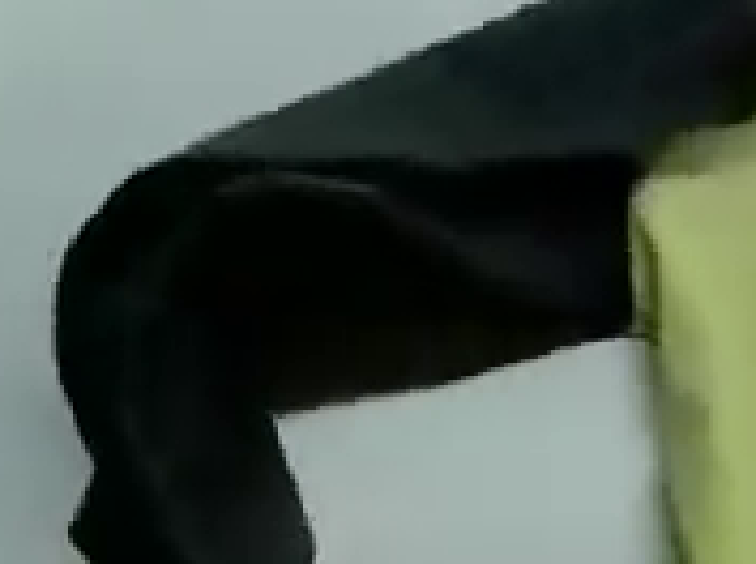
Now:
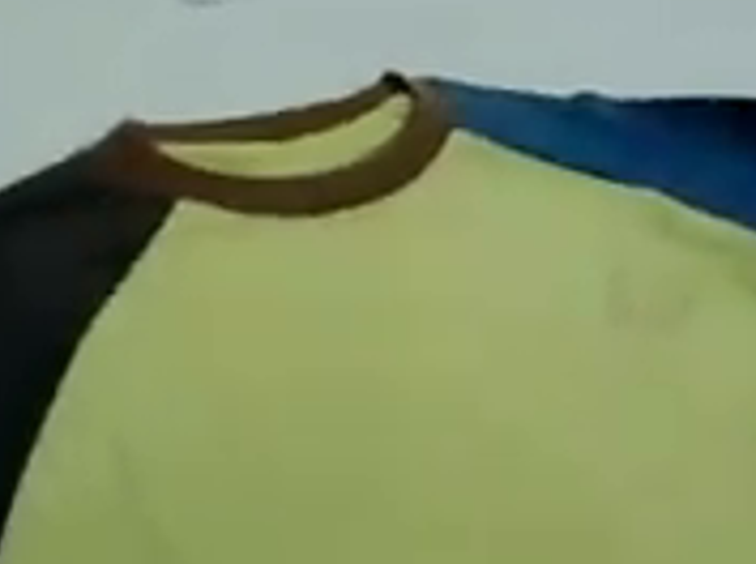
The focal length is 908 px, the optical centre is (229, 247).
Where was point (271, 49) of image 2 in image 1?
out of view
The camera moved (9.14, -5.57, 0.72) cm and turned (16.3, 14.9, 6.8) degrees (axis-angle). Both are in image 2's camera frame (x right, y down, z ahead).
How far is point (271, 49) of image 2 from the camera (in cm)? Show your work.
In image 1: out of view, so can't triangulate
Depth ≈ 40.4 cm
